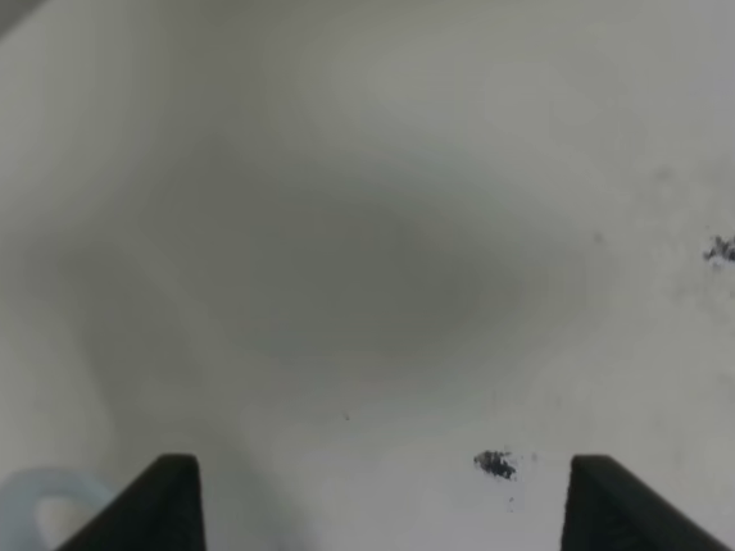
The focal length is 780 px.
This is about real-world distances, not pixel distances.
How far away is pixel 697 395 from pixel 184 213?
0.15 m

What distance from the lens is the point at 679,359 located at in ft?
0.70

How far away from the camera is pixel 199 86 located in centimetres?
24.0

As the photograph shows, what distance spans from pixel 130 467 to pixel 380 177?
0.359 ft

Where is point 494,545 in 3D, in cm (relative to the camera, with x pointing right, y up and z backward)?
(3.4, -7.2, -20.8)

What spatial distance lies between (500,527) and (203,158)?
0.14m

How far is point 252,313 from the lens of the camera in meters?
0.23

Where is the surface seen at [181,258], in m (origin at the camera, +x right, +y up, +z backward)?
(-0.055, 0.005, -0.230)

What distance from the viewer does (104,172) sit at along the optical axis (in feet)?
0.78

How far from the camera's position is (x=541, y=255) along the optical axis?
0.22 metres

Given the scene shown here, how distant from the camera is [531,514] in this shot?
0.21 m

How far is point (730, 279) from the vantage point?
21.6cm

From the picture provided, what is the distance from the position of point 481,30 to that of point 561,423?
0.12 m

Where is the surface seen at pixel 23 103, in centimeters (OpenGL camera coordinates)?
(-10.7, 5.4, -24.4)

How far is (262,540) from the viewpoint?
0.21 m

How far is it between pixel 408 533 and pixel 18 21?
0.20 metres

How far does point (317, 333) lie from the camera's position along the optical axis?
0.730ft

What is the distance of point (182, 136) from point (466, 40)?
0.09m
